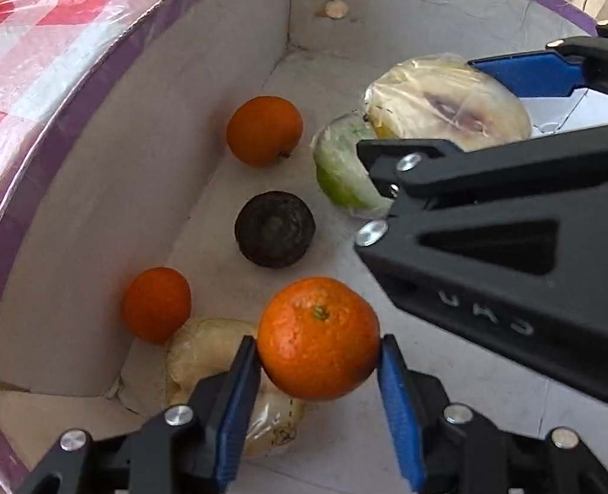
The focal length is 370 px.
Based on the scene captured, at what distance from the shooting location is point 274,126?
0.636 ft

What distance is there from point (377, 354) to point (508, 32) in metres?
0.24

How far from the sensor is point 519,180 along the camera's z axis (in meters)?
0.06

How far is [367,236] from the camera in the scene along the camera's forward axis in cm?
7.1

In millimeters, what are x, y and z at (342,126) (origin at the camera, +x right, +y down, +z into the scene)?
(21, -66, 192)

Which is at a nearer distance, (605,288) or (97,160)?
(605,288)

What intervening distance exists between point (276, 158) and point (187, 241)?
0.230 feet

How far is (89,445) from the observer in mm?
62

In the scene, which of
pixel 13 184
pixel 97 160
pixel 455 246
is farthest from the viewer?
pixel 97 160

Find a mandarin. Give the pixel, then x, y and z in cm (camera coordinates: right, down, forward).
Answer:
(318, 336), at (0.4, 2.5, 10.2)

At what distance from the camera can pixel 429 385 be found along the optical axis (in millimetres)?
86

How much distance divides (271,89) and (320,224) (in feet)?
0.38

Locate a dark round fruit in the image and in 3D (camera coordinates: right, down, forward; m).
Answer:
(275, 229), at (-0.014, -0.009, 0.180)

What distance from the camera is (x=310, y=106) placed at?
0.803 ft

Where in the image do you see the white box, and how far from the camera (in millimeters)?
(132, 43), 117 millimeters

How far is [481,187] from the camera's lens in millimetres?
67

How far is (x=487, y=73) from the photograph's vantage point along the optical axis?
0.12 m

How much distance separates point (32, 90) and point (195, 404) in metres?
0.13

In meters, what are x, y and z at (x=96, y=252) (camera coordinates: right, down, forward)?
(-0.086, 0.002, 0.134)

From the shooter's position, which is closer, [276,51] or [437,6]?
[437,6]
